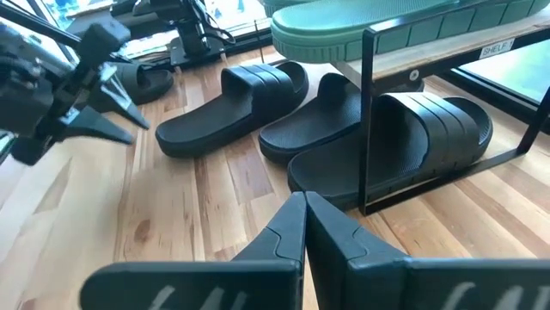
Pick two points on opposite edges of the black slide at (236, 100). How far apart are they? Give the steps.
Physical size ≈ 26.3 cm
Edges: (157, 140), (302, 68)
Apparent size = √((302 - 157)² + (140 - 68)²) = 162 px
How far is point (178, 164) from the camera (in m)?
0.384
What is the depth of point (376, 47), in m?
0.209
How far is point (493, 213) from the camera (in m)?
0.258
